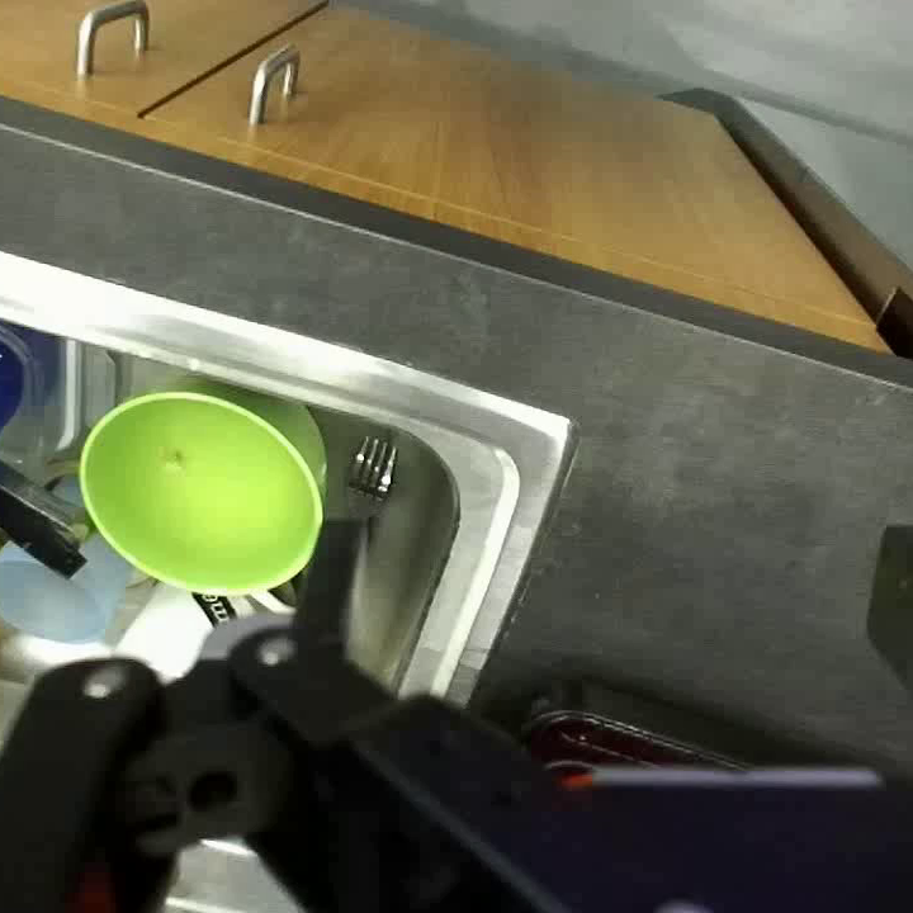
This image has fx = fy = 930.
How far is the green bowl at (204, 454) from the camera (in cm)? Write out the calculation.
Actual size: about 14.7 cm
Edge pixels: (81, 456), (322, 516)
Size in pixels = sqrt((322 - 81)^2 + (516 - 456)^2) = 248 px
Distance = focal length * actual size / size in pixels = 930 * 14.7 / 248 = 55.1 cm
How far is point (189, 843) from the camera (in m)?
0.11
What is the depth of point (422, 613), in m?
0.52
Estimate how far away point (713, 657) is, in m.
0.51
